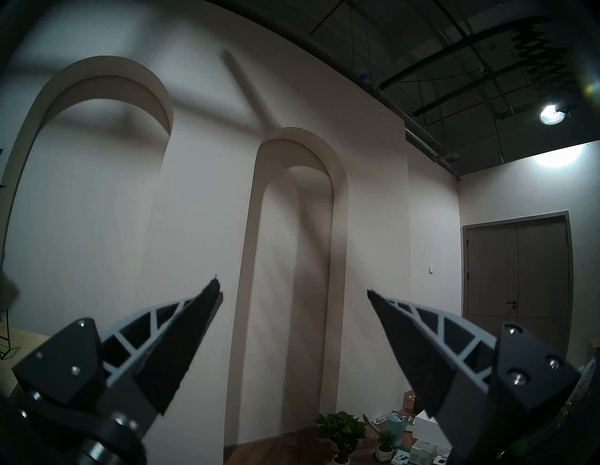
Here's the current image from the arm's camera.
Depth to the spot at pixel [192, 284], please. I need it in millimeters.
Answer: 1104 mm from the camera.
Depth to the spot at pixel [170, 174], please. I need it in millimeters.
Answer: The camera is 1116 mm from the spot at pixel [170, 174].
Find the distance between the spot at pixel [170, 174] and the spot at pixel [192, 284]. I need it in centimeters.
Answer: Straight line: 57 cm.
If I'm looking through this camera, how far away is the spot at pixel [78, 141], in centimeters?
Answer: Somewhere near 102 cm.
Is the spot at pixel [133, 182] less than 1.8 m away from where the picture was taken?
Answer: Yep.
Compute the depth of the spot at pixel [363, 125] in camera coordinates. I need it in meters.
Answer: Somewhere near 2.04 m.
